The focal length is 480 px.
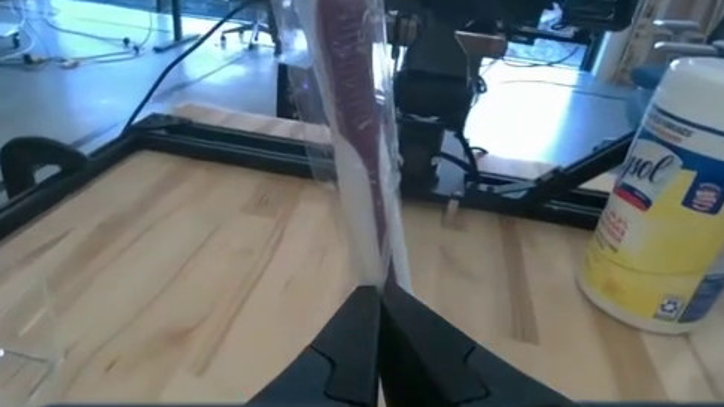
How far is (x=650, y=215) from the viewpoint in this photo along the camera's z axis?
0.384 meters

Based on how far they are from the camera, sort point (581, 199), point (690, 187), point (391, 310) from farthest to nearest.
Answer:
point (581, 199)
point (690, 187)
point (391, 310)

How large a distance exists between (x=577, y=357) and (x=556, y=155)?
2.618m

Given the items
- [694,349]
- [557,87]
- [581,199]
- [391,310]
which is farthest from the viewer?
[557,87]

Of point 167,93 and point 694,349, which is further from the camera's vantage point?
point 167,93

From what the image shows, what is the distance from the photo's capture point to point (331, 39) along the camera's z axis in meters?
0.096

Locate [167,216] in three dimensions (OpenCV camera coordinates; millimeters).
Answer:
(-202, 14, 489)

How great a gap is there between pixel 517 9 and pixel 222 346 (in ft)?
0.954

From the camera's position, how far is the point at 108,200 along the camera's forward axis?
1.646 feet

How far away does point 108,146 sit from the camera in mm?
572

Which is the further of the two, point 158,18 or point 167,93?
point 158,18

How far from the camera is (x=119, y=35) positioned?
13.414 ft

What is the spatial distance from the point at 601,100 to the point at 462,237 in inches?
153.97

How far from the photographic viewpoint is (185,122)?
658mm

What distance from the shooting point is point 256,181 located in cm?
57.6

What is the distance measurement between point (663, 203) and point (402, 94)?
0.885ft

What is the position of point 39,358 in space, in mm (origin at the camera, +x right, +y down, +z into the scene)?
(-224, 107, 317)

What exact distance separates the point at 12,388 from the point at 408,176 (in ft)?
1.401

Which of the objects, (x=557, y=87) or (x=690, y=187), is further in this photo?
(x=557, y=87)

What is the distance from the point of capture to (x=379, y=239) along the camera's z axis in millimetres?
106

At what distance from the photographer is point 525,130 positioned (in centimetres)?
312.9

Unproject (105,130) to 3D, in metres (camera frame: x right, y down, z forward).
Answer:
(-1.433, -0.407, 2.618)

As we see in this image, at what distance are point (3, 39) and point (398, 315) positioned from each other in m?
4.464
